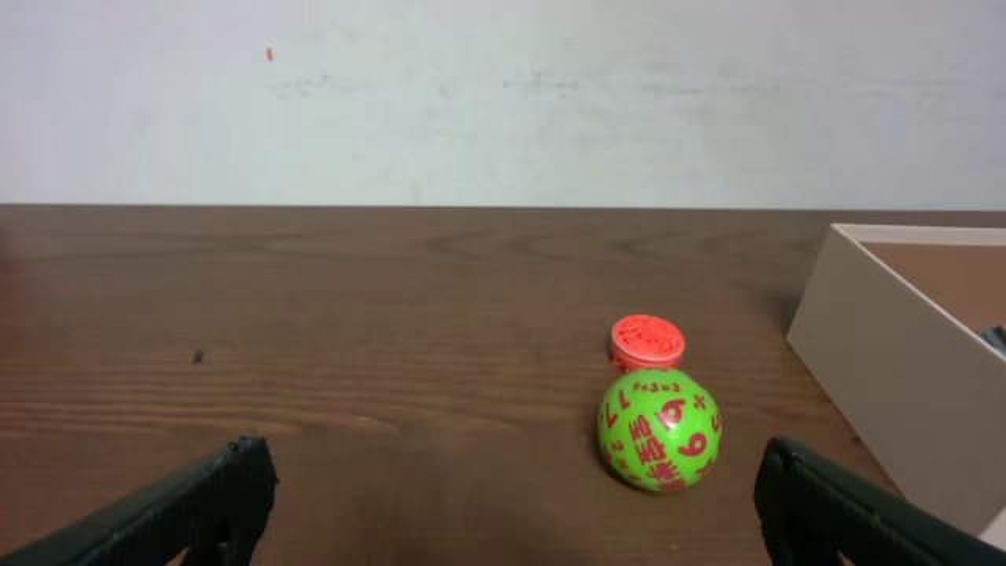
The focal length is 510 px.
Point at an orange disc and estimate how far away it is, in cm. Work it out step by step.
Position in the image: (648, 338)
Endpoints: (612, 342), (684, 342)
Size in pixels = 684 - 612 = 72 px
Real size ≈ 5.2 cm
Depth = focal length × real size / size in pixels = 510 × 5.2 / 72 = 36.8 cm
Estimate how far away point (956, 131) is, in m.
0.591
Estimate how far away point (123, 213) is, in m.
0.580
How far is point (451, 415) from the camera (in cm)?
33.3
